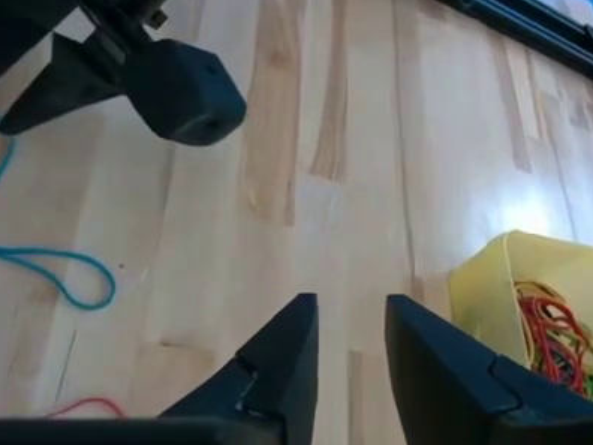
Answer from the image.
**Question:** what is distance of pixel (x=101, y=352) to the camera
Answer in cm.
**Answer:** approx. 25.9 centimeters

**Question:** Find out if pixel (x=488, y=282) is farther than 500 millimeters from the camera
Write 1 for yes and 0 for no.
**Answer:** 0

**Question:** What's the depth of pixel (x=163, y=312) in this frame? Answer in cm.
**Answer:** approx. 28.2 centimeters

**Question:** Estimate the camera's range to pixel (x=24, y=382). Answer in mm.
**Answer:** approx. 240 millimeters

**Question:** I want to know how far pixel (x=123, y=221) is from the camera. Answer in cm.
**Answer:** approx. 29.4 centimeters

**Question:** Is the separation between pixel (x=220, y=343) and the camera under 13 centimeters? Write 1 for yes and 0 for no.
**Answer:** 0

